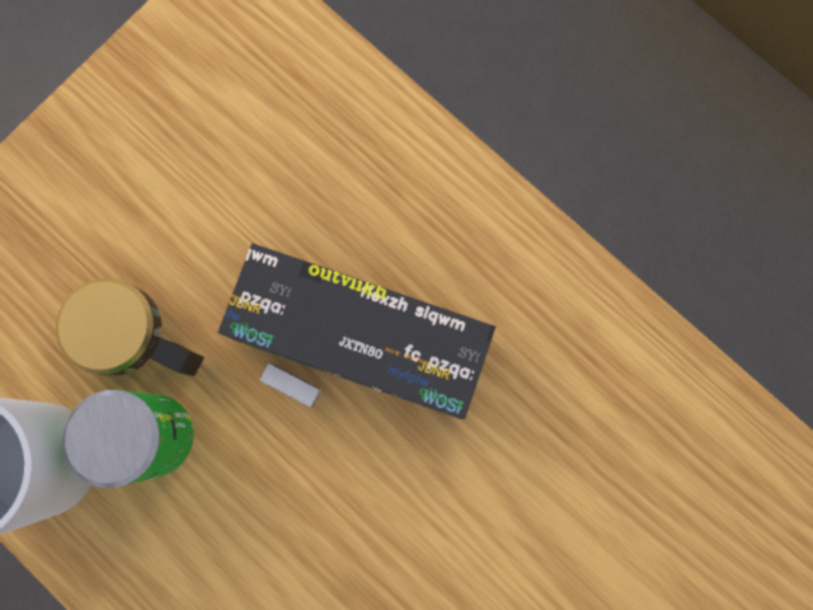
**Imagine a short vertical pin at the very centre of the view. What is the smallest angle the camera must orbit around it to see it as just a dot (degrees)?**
8 deg

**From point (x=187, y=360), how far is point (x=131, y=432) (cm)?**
9.0 centimetres

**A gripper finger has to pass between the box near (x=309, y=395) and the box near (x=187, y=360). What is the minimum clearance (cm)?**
5.7 centimetres

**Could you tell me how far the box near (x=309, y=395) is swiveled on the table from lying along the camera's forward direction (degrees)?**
63 deg

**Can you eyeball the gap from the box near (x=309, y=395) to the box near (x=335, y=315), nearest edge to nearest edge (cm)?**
0.9 centimetres

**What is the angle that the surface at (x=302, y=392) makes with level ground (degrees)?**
0 deg

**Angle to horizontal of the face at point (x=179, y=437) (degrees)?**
90 deg

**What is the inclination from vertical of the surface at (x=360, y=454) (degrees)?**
90 deg

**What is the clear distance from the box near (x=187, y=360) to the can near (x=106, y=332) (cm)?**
1.4 centimetres

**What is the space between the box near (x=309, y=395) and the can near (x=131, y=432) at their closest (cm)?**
7.0 centimetres

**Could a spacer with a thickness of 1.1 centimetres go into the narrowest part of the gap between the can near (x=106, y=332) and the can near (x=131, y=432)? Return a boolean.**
True

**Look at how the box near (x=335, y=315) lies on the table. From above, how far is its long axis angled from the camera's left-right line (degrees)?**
19 deg

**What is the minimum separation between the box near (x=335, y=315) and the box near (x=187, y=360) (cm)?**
3.1 centimetres

